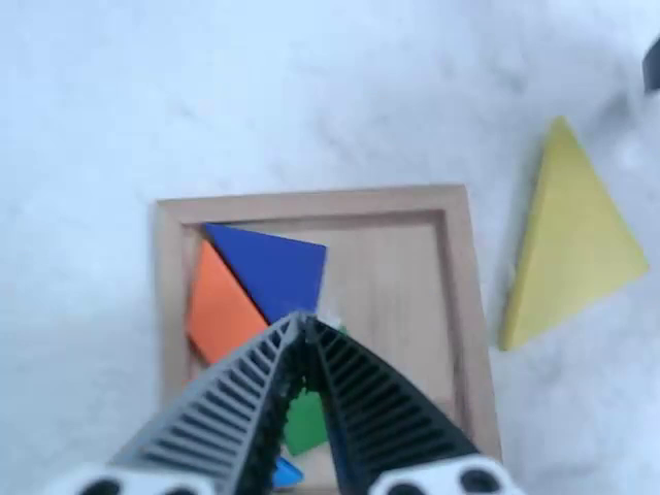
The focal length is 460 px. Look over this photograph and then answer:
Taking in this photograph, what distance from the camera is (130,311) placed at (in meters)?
0.18

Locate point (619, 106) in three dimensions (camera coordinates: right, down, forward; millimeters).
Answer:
(125, -61, 202)

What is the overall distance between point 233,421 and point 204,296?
0.314 ft

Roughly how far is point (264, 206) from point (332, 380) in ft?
0.33

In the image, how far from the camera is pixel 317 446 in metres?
0.18

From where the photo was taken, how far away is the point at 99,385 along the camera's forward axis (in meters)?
0.18

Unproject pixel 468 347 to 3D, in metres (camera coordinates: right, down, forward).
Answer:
(0.054, 0.039, 0.182)

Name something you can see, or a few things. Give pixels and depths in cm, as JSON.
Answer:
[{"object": "tray", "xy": [310, 202], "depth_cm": 18.8}]

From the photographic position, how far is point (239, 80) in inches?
7.73

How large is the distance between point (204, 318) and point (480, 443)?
11.5 centimetres

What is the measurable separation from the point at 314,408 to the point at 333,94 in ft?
0.42

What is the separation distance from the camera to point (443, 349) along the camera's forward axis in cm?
18.4

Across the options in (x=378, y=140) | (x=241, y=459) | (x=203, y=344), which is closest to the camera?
(x=241, y=459)

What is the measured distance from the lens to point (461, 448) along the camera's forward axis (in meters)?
0.08

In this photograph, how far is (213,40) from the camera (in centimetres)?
19.8

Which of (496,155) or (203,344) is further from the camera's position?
(496,155)

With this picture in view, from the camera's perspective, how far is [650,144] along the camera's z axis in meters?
0.20
